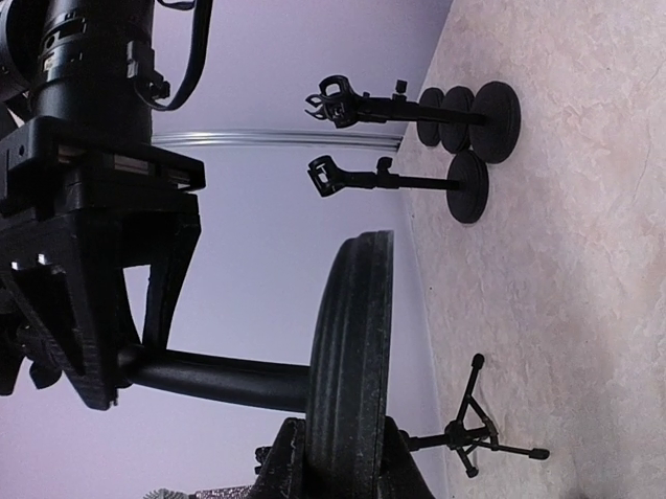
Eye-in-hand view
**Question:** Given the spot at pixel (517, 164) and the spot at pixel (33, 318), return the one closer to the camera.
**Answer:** Pretty sure it's the spot at pixel (33, 318).

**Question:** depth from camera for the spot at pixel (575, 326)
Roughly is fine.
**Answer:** Close to 12 inches.

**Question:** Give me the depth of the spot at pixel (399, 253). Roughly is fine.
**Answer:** The spot at pixel (399, 253) sits about 31 inches away.

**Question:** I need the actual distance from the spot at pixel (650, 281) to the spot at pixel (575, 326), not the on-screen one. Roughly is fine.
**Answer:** Looks like 4 inches.

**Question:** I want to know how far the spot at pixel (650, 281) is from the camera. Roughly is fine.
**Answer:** Looks like 8 inches.

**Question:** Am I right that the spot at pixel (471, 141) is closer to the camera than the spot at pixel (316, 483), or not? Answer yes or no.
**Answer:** no

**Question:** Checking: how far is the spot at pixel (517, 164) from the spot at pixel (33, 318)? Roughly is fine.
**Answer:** It's about 19 inches.

